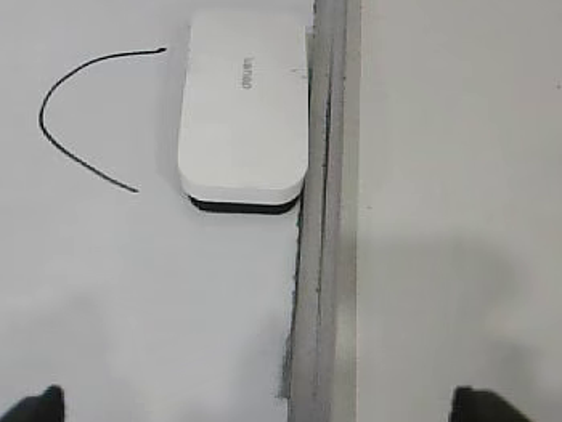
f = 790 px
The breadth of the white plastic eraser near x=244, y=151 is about 6.2 cm.
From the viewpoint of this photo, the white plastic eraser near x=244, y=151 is 37.5 cm away.
